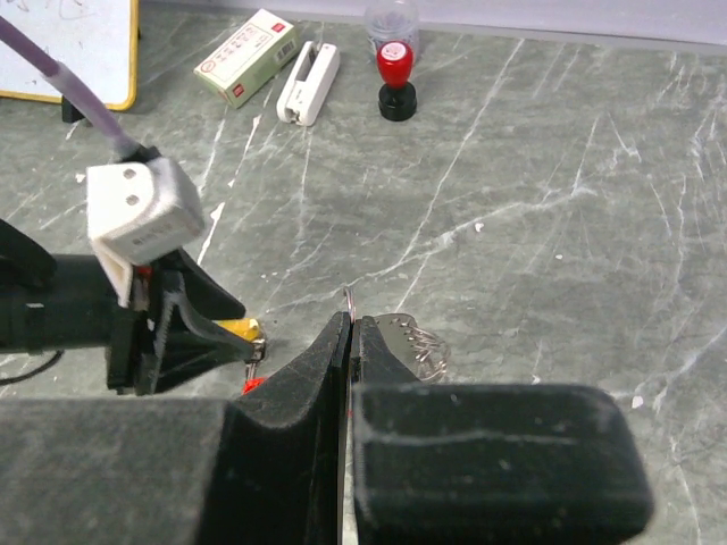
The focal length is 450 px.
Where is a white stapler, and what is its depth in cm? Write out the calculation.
Pixel: (310, 82)
Edges: (290, 75), (327, 92)
Span in the image = √((327 − 290)² + (92 − 75)²) = 41 px
Actual span ≈ 4.3 cm
Depth = focal length × actual span / span in the image = 450 × 4.3 / 41 = 47.2 cm
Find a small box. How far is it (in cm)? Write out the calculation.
Pixel: (243, 57)
Edges: (214, 91), (287, 21)
Span in the image = √((287 − 214)² + (91 − 21)²) = 101 px
Actual span ≈ 11.6 cm
Depth = focal length × actual span / span in the image = 450 × 11.6 / 101 = 51.7 cm
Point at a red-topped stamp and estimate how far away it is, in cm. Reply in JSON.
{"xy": [393, 68], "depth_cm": 42.1}
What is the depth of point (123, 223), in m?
0.203
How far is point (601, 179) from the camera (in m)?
0.428
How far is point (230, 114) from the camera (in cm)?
51.0
